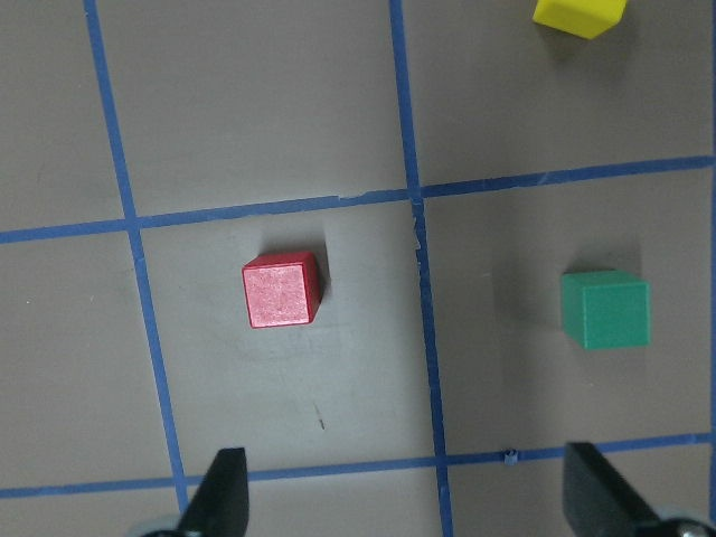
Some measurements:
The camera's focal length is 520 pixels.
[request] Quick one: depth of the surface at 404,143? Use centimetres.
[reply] 41.6cm
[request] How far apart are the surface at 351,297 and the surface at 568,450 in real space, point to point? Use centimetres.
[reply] 31.0cm
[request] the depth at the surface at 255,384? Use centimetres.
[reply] 46.2cm
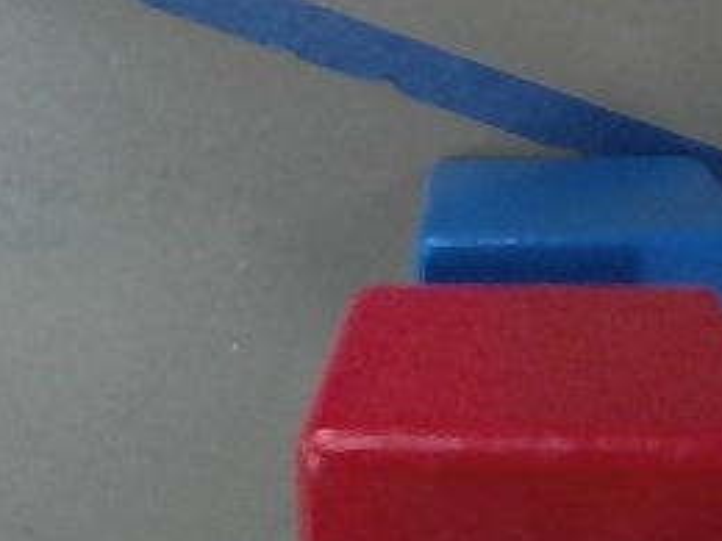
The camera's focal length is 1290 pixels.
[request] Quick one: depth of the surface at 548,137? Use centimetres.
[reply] 22.6cm
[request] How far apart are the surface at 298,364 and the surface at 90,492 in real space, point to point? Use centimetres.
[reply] 4.8cm
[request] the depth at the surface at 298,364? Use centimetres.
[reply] 24.3cm
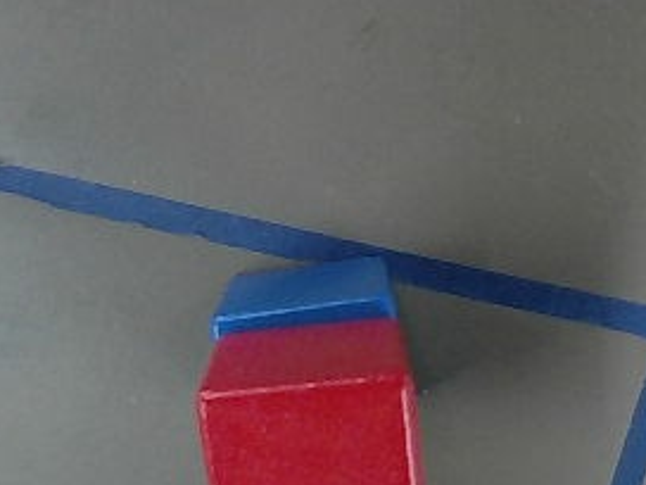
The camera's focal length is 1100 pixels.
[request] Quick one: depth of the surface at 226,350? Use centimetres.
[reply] 27.9cm
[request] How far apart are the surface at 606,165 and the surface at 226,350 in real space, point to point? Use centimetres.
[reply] 13.1cm
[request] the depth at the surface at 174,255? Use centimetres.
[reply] 34.0cm
